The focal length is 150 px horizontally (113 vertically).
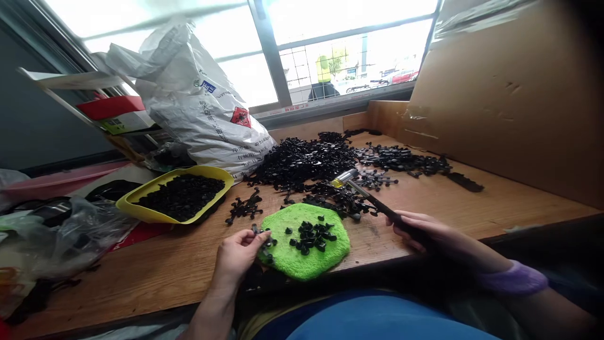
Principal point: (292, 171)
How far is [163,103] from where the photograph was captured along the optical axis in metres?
0.494

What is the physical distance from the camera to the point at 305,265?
25.3cm

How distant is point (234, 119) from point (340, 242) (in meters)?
0.575

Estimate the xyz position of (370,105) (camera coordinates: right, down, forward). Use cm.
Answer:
(42.9, -47.9, 81.7)

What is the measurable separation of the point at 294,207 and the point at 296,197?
0.080 metres

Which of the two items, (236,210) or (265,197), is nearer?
(236,210)

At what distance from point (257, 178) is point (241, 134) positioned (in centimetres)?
22.7

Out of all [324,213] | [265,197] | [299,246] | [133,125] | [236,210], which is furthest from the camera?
[133,125]

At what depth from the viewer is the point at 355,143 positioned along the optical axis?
0.718m

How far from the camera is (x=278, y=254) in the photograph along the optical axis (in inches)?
11.07

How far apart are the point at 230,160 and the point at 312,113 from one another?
1.837 feet

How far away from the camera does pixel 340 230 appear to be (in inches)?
11.78

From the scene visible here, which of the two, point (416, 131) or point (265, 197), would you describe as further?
point (416, 131)

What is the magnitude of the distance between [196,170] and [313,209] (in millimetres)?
483

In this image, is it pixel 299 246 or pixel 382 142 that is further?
pixel 382 142

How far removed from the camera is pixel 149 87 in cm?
46.8

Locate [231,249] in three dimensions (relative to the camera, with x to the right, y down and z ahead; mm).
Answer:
(-107, 183, 261)

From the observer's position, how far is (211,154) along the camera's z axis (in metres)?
0.523

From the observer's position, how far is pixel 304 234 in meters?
0.303

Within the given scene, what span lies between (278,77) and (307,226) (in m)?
0.829

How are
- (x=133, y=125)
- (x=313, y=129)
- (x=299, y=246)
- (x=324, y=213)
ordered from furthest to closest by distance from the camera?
(x=313, y=129), (x=133, y=125), (x=324, y=213), (x=299, y=246)

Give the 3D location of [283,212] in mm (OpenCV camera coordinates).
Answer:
(-24, 140, 377)

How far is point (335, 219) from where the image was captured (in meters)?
0.329
